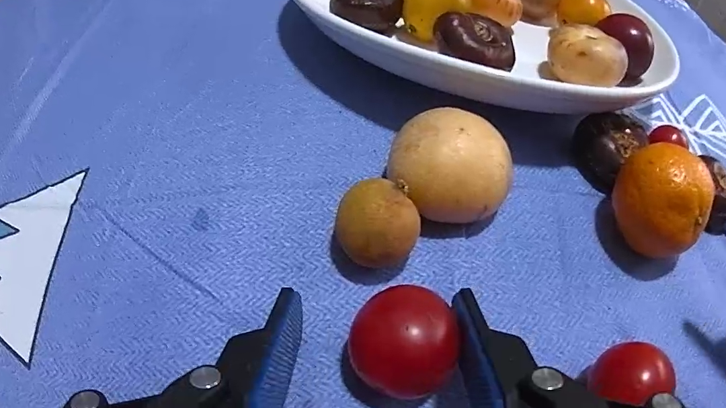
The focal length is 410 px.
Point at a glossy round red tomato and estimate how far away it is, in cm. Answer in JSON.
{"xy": [404, 339], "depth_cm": 9.8}
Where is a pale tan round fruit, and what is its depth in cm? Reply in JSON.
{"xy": [450, 165], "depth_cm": 13.4}
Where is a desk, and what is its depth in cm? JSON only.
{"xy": [167, 132], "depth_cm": 17.3}
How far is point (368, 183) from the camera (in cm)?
13.2
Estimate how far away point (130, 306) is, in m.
0.120
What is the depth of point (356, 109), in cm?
19.1
